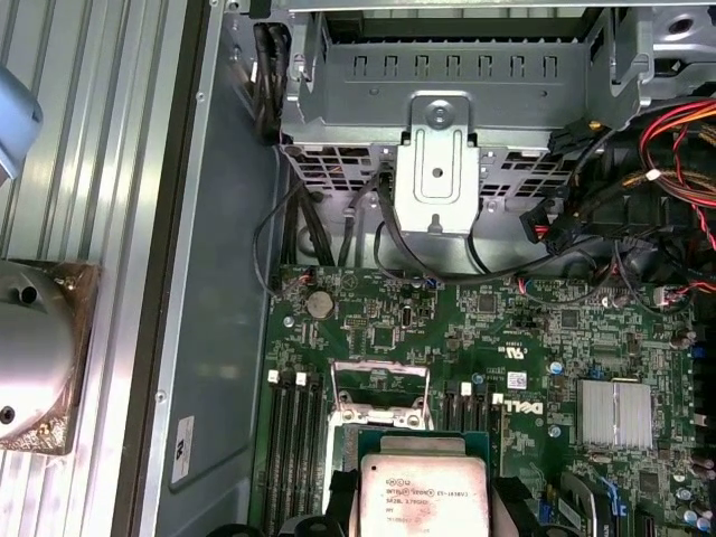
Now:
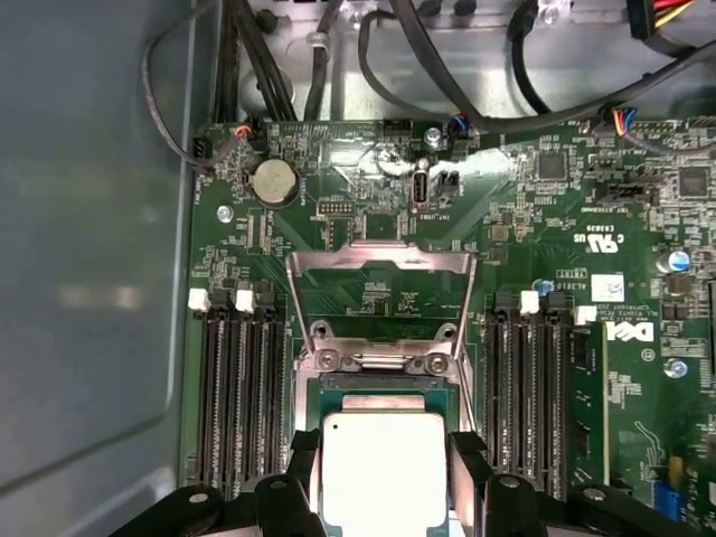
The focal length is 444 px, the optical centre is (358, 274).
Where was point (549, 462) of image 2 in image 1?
hidden
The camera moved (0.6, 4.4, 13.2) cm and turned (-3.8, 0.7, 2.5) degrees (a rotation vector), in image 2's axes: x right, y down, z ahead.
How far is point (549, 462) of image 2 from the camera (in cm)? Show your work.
Match in image 1: hidden, so can't triangulate
Estimated depth ≈ 18.0 cm
